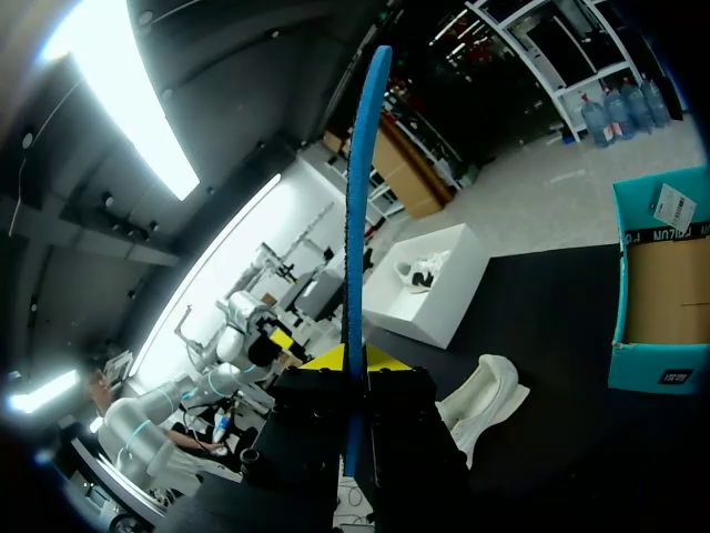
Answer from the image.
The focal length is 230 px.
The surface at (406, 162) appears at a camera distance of 3.1 m.
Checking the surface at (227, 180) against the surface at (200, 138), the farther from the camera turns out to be the surface at (227, 180).
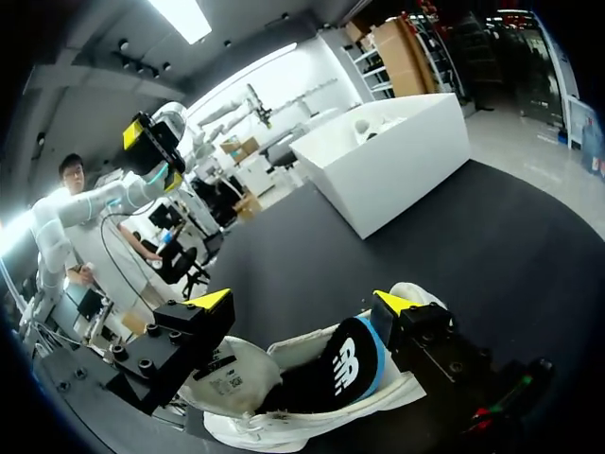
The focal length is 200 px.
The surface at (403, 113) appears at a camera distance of 0.4 m.
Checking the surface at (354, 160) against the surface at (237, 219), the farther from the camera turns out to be the surface at (237, 219).
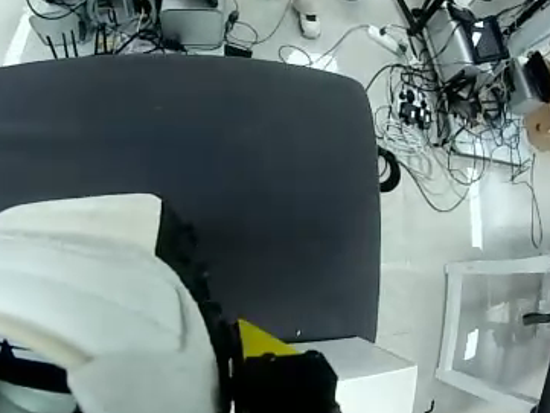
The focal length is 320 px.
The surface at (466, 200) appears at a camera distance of 1.4 m.
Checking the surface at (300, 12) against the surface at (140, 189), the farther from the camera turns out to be the surface at (300, 12).
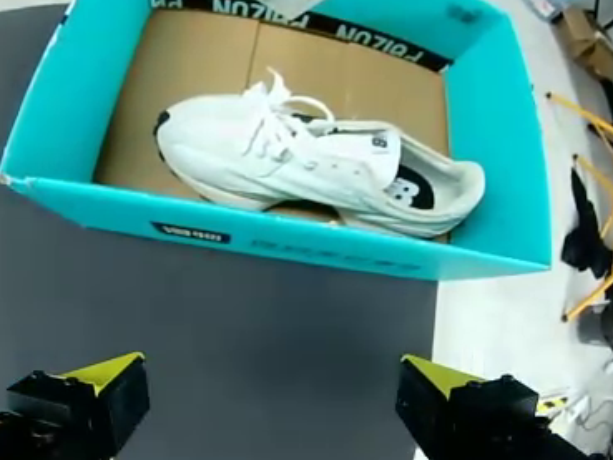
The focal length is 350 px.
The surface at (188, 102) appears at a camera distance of 0.3 m.
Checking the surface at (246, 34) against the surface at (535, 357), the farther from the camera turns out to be the surface at (535, 357).
